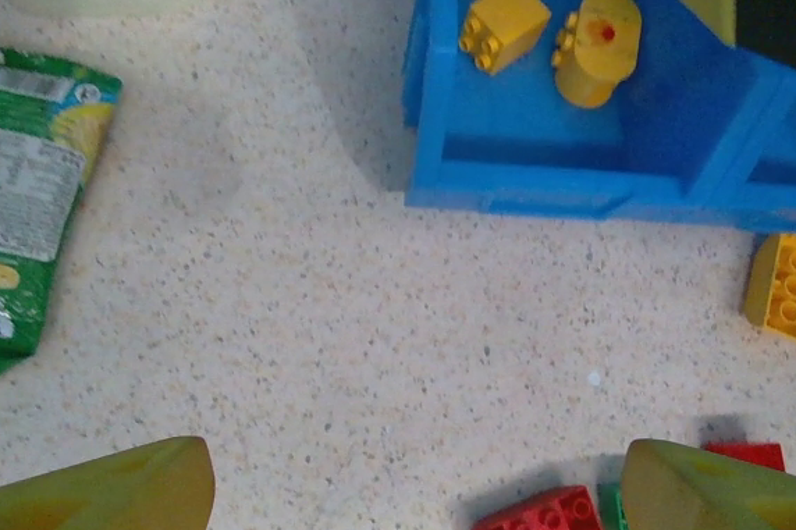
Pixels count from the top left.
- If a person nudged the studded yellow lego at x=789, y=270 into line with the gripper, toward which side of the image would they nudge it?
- Left
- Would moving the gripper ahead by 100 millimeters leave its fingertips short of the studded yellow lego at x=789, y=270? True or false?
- True
